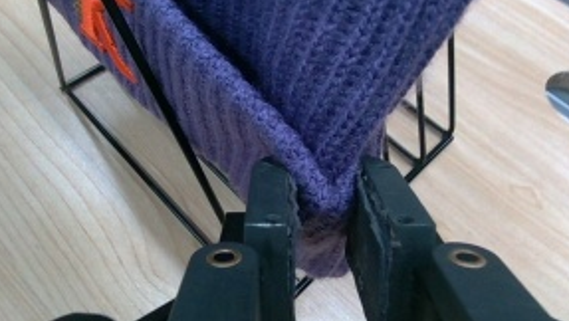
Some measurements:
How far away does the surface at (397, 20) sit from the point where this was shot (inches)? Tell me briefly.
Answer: The z-distance from the camera to the surface at (397, 20) is 2.7in.
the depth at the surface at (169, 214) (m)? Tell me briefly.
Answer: In this image, the depth of the surface at (169, 214) is roughly 0.234m.
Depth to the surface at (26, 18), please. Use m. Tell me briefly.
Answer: The surface at (26, 18) lies at roughly 0.297m from the camera.
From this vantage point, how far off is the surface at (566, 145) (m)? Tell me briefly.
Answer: The surface at (566, 145) is at a depth of 0.277m.
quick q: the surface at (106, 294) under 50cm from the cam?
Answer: Yes
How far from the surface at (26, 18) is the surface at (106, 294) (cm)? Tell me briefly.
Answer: A string stretched from the surface at (106, 294) to the surface at (26, 18) would measure 20.6cm.
